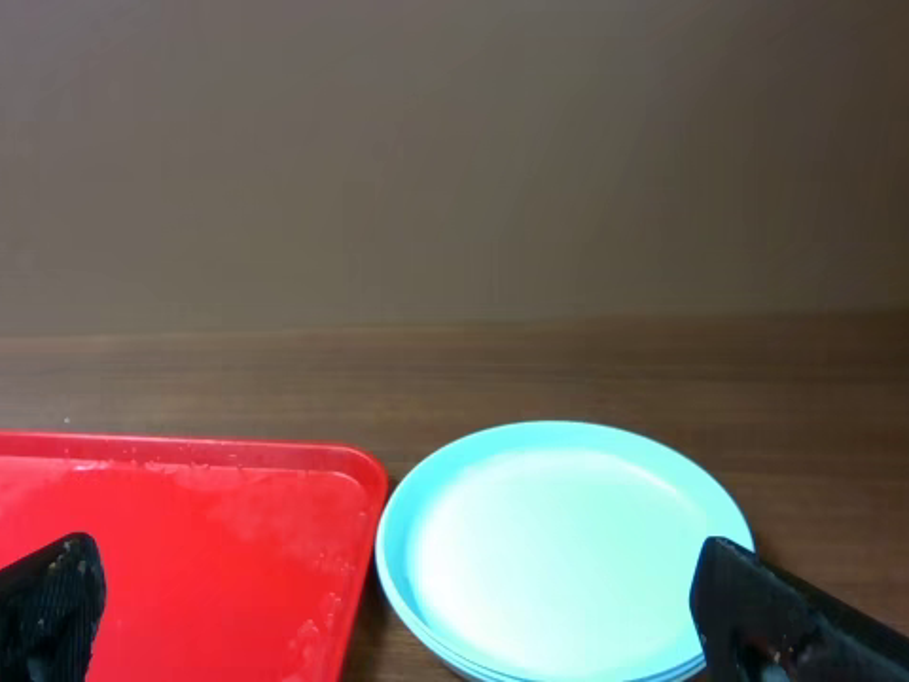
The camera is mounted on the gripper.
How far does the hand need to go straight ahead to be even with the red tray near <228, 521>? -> That'd be 226 millimeters.
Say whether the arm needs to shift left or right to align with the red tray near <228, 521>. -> Left, I think.
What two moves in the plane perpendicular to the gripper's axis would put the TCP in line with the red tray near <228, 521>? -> Shift 107 millimeters to the left and 189 millimeters down.
